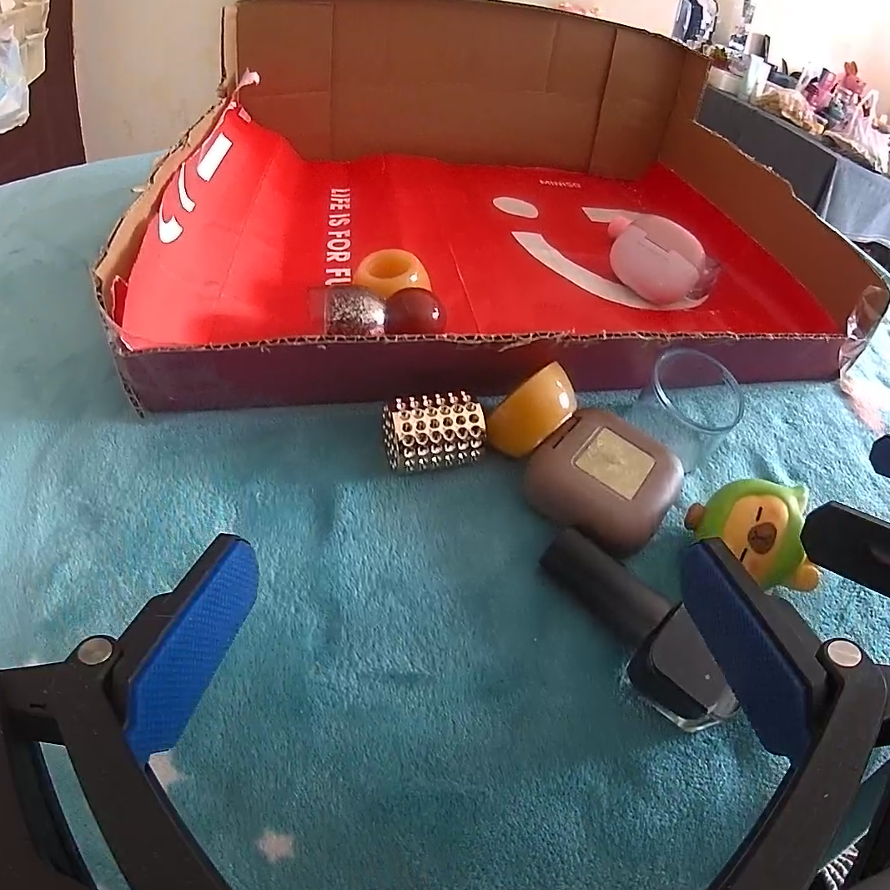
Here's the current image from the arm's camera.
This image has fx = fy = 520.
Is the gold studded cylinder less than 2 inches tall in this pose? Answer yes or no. yes
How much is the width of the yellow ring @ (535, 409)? About 0.7 inches, judging by the image.
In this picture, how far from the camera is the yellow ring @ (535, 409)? It's 6.6 inches away.
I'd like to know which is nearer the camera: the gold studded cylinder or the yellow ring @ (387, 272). The gold studded cylinder.
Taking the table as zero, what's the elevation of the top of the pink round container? It reaches 1.5 inches.
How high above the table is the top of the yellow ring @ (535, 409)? Its top is 1.2 inches up.
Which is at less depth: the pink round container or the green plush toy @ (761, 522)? The green plush toy is nearer the lens.
